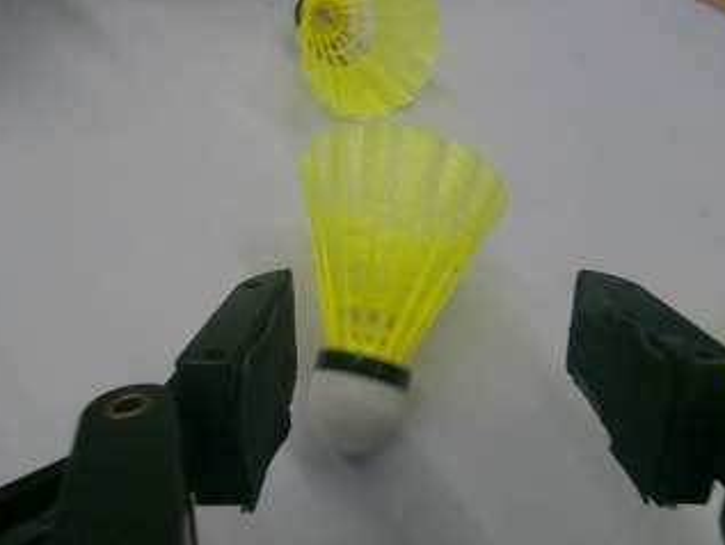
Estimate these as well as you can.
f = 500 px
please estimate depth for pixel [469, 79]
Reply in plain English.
Pixel [469, 79] lies at roughly 24.3 centimeters from the camera.

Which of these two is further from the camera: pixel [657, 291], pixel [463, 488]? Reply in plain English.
Of the pair pixel [657, 291] and pixel [463, 488], the one farther out is pixel [657, 291].

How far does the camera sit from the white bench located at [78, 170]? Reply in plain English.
The depth of the white bench located at [78, 170] is 19.3 centimeters.

